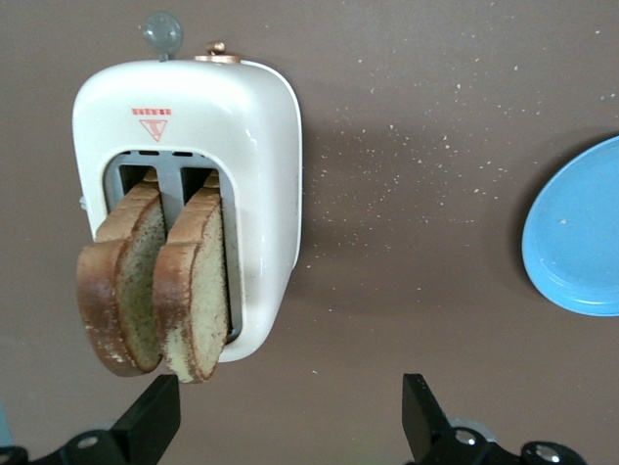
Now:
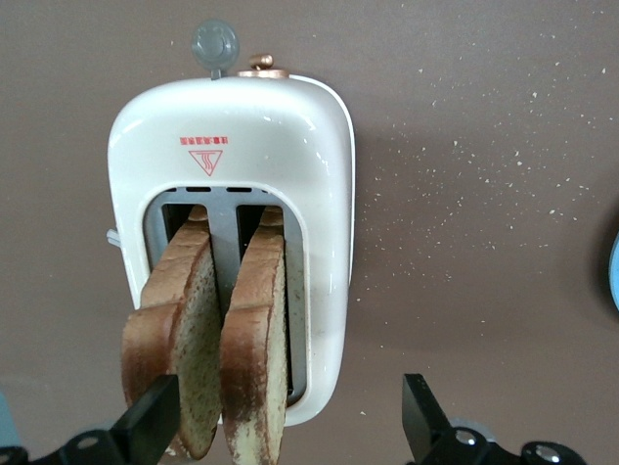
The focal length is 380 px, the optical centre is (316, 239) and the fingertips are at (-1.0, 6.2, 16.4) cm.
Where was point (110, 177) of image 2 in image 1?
[75, 142]
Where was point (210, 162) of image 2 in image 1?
[157, 130]
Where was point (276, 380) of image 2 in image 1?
[209, 310]
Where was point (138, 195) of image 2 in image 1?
[98, 156]
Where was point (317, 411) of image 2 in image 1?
[253, 349]
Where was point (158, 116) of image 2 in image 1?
[114, 90]
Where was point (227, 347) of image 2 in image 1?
[159, 270]
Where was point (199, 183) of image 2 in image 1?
[149, 147]
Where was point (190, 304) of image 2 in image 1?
[137, 244]
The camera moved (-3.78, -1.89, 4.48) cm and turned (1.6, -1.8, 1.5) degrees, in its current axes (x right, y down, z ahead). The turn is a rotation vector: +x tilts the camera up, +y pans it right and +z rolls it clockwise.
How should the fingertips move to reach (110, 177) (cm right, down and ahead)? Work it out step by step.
Same point in image 1: (75, 142)
Lens distortion: small, but there's too little parallax to triangulate reliably
Depth ≈ 19.7 cm
Right of the camera = (x − centre x) × depth ÷ focal length = (110 − 316) × 19.7 ÷ 380 = -10.7 cm
Down from the camera = (y − centre y) × depth ÷ focal length = (177 − 239) × 19.7 ÷ 380 = -3.2 cm
Offset = (right, down, depth) − fingertips = (-10.7, -3.2, 19.7) − (-1.0, 6.2, 16.4) = (-9.7, -9.4, 3.3) cm
Between the fingers? no
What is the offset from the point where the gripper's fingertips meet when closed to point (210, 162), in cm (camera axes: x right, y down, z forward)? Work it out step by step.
Same point in image 1: (157, 130)
Lens distortion: small
Corrected for the turn = (157, 130) rotated by (-1.6, 1.8, -1.5) degrees = (169, 147)
Parallax in x = 169 − 210 = -41 px
Pixels from centre = 169 − 316 = -147 px
Depth = (focal length × move right − pixels from centre × move ahead) ÷ parallax = (380 × (-3.78) − (-147) × 4.48) ÷ (-41) = (-1436.4 − (-658.56)) ÷ (-41) = -777.84 ÷ (-41) = 19.0 cm
Right of the camera = (x − centre x) × depth ÷ focal length = (210 − 316) × 19.0 ÷ 380 = -5.3 cm
Down from the camera = (y − centre y) × depth ÷ focal length = (162 − 239) × 19.0 ÷ 380 = -3.9 cm
Offset = (right, down, depth) − fingertips = (-5.3, -3.9, 19.0) − (-1.0, 6.2, 16.4) = (-4.3, -10.1, 2.6) cm
Between the fingers? no
